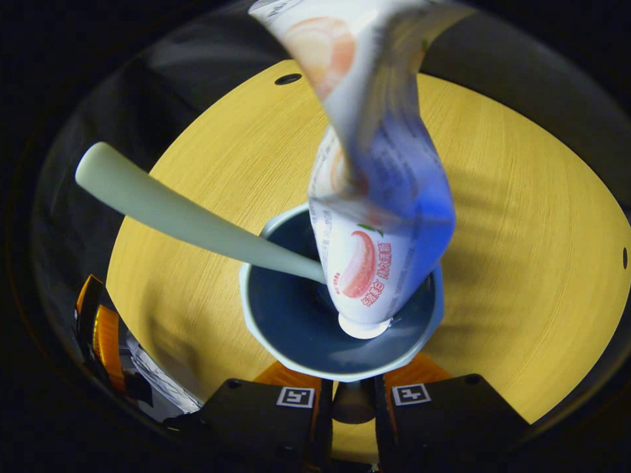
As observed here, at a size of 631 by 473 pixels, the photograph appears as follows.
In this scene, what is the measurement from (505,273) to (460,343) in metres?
0.10

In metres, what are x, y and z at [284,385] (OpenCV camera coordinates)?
(-0.017, 0.072, 0.068)

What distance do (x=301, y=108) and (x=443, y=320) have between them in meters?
0.36

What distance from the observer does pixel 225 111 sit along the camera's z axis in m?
0.32

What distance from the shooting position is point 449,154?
0.20 m

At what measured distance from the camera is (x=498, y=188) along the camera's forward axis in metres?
0.17

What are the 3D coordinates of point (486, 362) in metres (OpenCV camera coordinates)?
(0.177, 0.158, 0.129)

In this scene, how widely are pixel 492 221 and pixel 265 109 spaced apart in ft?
1.24

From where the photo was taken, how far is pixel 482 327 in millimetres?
144

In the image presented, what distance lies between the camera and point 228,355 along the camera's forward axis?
21.7 cm

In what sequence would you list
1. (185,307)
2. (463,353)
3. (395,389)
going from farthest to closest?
(185,307) > (463,353) > (395,389)

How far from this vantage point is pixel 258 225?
22.9 centimetres

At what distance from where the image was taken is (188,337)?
0.24 metres

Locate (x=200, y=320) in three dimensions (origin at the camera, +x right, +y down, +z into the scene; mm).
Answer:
(-166, 127, 239)

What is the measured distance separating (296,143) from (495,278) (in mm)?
295

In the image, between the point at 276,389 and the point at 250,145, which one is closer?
the point at 276,389

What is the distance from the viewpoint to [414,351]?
58 millimetres

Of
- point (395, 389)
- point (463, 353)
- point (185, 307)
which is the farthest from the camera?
point (185, 307)

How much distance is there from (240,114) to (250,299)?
0.37 metres

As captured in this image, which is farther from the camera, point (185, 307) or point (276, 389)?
point (185, 307)

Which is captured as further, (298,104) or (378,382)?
(298,104)

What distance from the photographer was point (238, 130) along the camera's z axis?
0.938 ft

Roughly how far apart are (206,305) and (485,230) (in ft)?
1.16
